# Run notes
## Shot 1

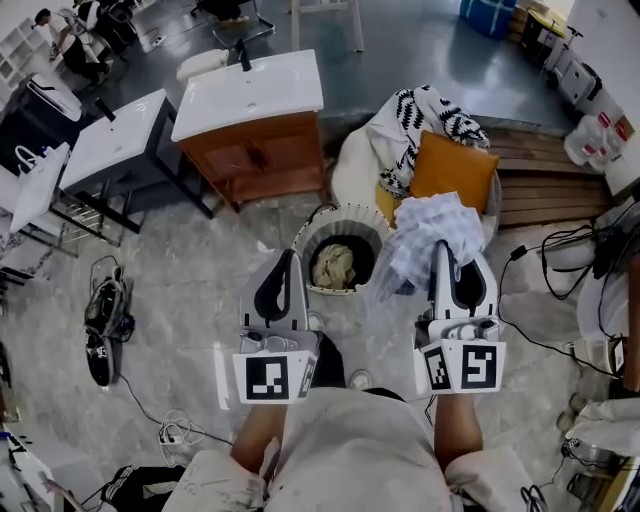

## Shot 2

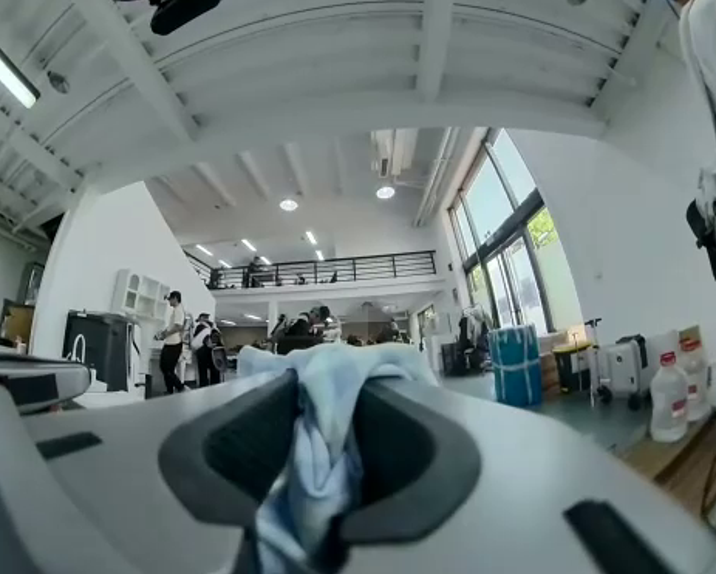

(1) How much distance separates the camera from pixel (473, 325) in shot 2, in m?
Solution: Around 5.3 meters.
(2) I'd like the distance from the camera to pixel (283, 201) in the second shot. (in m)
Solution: It's about 6.4 meters away.
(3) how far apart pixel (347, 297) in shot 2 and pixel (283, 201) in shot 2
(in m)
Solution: I get 3.5 meters.
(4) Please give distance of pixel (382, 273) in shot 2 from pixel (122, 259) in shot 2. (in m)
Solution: About 6.5 meters.
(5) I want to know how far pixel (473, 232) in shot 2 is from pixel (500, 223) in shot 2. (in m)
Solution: It's about 1.1 meters.
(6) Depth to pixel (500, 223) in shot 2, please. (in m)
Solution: 4.5 meters from the camera.
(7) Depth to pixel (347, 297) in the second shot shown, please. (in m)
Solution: Roughly 7.2 meters from the viewpoint.
